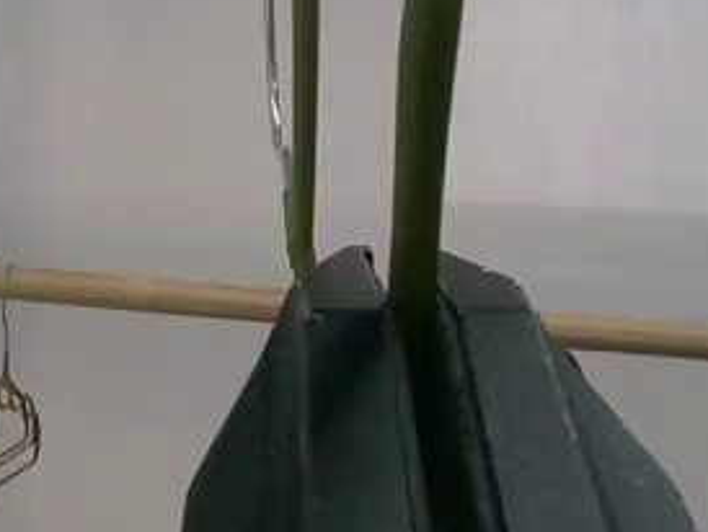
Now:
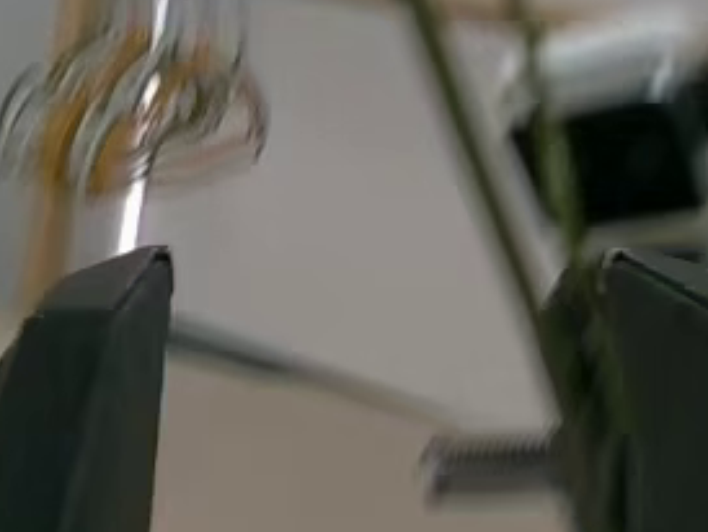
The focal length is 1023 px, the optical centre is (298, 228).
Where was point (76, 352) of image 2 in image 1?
on the gripper
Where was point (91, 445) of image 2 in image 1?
on the gripper
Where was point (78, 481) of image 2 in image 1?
on the gripper
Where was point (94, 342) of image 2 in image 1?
on the gripper
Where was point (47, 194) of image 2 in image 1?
out of view
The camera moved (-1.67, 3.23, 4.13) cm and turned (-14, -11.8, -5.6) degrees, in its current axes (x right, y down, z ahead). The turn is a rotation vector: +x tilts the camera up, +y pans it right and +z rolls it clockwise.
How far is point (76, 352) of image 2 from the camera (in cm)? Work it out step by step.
Match in image 1: it moves with the camera, so can't triangulate
Depth ≈ 7.4 cm
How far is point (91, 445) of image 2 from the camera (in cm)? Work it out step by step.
Match in image 1: it moves with the camera, so can't triangulate
Depth ≈ 6.7 cm
